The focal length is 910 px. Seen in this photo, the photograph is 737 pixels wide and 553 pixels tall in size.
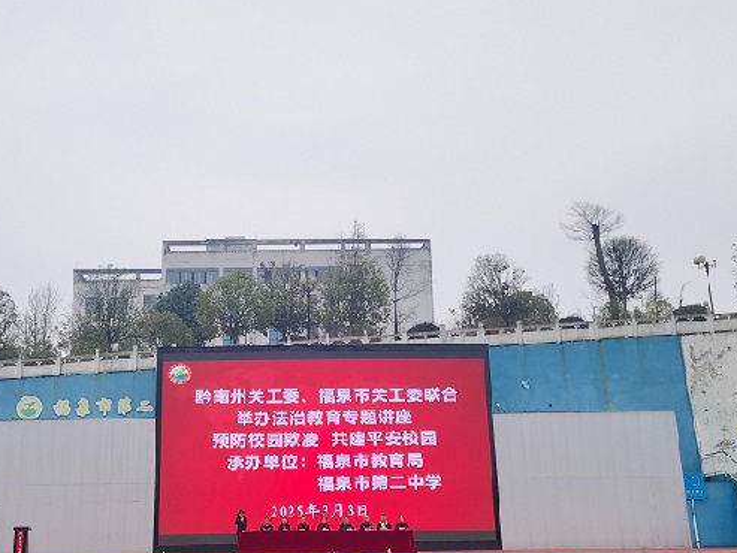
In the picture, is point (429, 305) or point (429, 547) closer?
point (429, 547)

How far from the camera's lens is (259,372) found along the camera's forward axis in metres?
21.2

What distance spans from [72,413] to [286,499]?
29.3ft

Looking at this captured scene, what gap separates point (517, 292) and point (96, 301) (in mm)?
19378

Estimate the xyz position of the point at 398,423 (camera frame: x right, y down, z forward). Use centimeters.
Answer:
(64, 337, 2113)

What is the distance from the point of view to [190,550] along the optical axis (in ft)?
65.3

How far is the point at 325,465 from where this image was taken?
2084cm

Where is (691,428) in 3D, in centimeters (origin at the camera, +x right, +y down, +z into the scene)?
(944, 446, 2799)

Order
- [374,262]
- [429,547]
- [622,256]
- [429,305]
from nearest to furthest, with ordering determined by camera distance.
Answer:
1. [429,547]
2. [622,256]
3. [374,262]
4. [429,305]

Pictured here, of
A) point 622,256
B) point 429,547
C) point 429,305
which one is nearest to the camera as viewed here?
point 429,547

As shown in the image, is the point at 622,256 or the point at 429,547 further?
the point at 622,256

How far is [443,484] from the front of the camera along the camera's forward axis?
20822 millimetres

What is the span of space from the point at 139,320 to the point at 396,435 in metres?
24.1

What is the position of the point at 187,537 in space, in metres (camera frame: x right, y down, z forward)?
(-4.00, 5.72, 19.97)

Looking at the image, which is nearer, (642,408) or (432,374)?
(432,374)

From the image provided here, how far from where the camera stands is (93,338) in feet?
134

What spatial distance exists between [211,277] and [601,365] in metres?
37.2

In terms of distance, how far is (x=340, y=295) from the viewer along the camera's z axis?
41618 mm

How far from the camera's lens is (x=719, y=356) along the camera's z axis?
2897 cm

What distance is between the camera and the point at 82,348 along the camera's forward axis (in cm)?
3973

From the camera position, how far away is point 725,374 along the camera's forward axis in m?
28.8

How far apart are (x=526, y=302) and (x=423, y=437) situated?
1951cm

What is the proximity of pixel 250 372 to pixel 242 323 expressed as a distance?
1996cm
